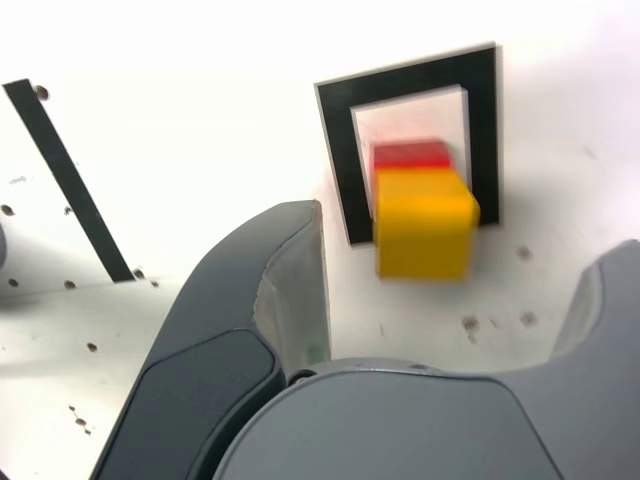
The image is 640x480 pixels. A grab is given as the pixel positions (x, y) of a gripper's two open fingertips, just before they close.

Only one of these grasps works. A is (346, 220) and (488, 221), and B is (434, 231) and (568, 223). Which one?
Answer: A

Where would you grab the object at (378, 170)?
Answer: [[353, 212], [483, 208]]

